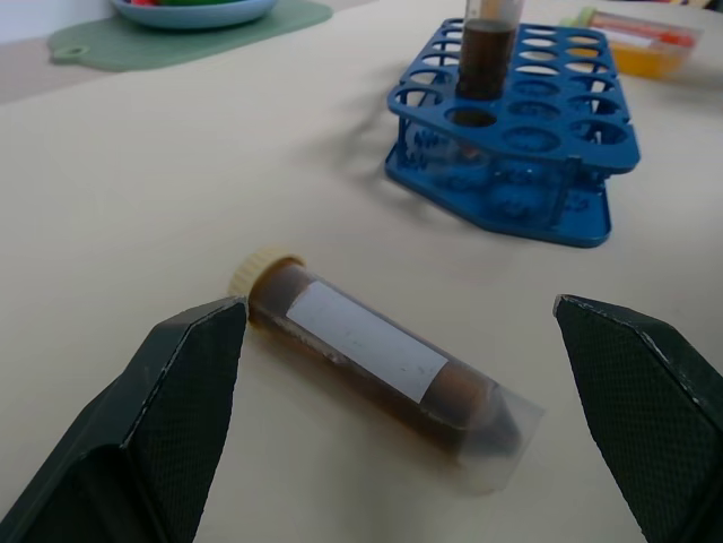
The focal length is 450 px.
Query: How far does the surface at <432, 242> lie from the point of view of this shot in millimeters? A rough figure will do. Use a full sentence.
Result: The surface at <432, 242> sits 237 millimetres from the camera.
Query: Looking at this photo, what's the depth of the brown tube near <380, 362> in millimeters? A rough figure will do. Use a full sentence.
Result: By my estimate, the brown tube near <380, 362> is 145 millimetres from the camera.
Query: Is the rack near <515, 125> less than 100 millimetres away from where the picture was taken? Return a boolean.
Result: false
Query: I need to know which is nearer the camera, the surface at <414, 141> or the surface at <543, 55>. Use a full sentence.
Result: Looking at the surface at <414, 141> and the surface at <543, 55>, what sits nearer the lens is the surface at <414, 141>.
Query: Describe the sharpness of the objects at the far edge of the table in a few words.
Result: Blurry and out of focus.
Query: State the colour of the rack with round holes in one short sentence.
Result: The rack is blue.
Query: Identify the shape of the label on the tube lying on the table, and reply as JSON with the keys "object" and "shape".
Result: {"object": "label", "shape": "rectangular"}
